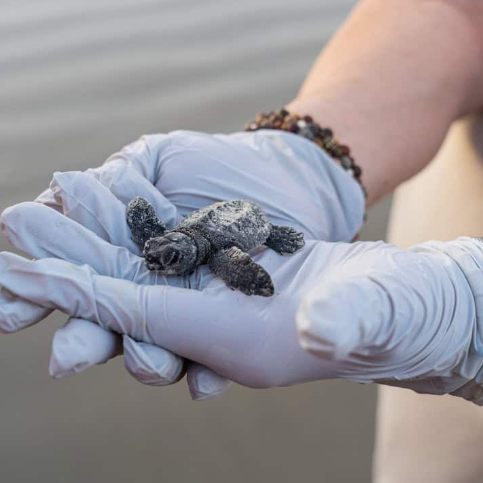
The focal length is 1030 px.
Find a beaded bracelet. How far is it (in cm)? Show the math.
Position in the image: (311, 134)
Edges: (261, 112), (361, 170)
Size in the image = sqrt((361 - 261)^2 + (170 - 112)^2) = 116 px
Physical size: about 6.1 cm
Distance = focal length * physical size / size in the image = 1030 * 6.1 / 116 = 54.2 cm
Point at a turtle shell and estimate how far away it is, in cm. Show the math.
Position in the image: (229, 225)
Edges: (179, 223), (270, 226)
Size in the image = sqrt((270 - 179)^2 + (226 - 223)^2) = 91 px
Physical size: about 4.0 cm
Distance = focal length * physical size / size in the image = 1030 * 4.0 / 91 = 45.3 cm
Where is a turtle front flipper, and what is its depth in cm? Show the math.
Position in the image: (241, 272)
Edges: (212, 254), (273, 292)
Size in the image = sqrt((273 - 212)^2 + (292 - 254)^2) = 72 px
Physical size: about 3.0 cm
Distance = focal length * physical size / size in the image = 1030 * 3.0 / 72 = 42.9 cm
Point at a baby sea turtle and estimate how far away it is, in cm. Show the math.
Position in the image: (212, 242)
Edges: (131, 230), (297, 250)
Size in the image = sqrt((297 - 131)^2 + (250 - 230)^2) = 167 px
Physical size: about 7.2 cm
Distance = focal length * physical size / size in the image = 1030 * 7.2 / 167 = 44.4 cm
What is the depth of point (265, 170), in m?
0.508
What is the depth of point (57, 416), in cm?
68.9
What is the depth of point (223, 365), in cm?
43.0
